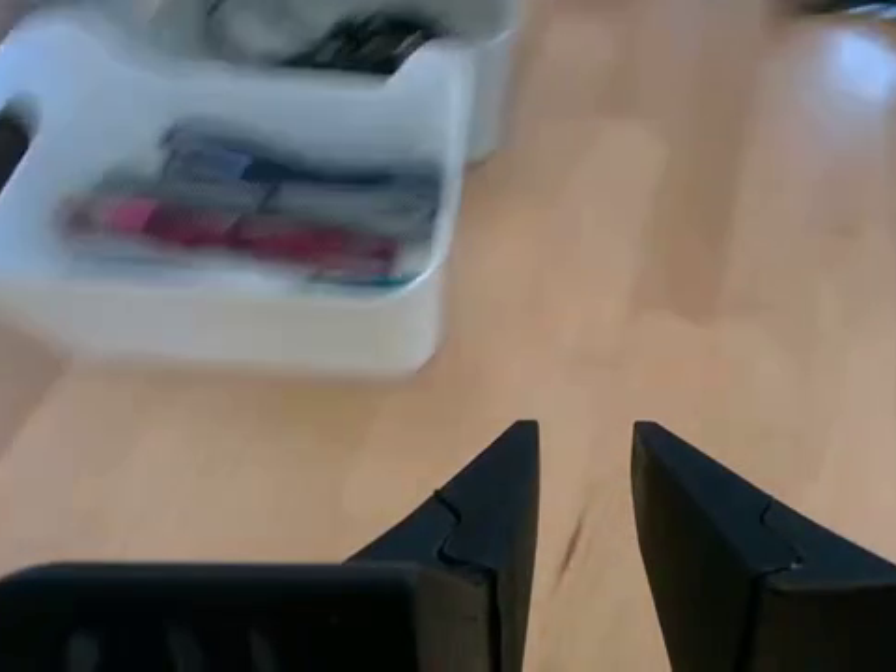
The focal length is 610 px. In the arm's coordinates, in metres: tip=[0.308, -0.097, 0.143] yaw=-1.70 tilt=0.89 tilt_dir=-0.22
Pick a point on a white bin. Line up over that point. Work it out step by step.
White bin: at (107, 92)
Spot straight below the gripper: (510, 584)
Error right in the image ≈ -0.200 m
Error up in the image ≈ 0.208 m
Image right, in the arm's axes = (cos(yaw), sin(yaw)) = (cos(-1.70), sin(-1.70)) = (-0.129, -0.992)
Image up, in the arm's axes = (-sin(yaw), cos(yaw)) = (0.992, -0.129)
Move = error right · image right + error up · image up = -0.200 · (-0.129, -0.992) + 0.208 · (0.992, -0.129) = (0.232, 0.172) m
New position = tip + move = (0.308, -0.097) + (0.232, 0.172) = (0.540, 0.075) m
Distance to move = √(0.232² + 0.172²) = 0.289 m
Lined up before moving (within 0.02 m)? 0.289 ≥ 0.02, so no
